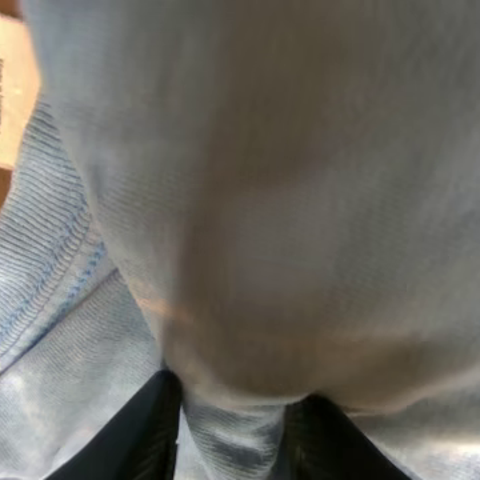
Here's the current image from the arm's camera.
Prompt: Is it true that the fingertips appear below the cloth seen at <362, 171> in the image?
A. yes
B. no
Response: A

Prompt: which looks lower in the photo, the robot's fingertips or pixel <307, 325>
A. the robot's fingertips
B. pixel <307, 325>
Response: A

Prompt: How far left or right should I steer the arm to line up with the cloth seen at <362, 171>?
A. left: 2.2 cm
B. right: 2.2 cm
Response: B

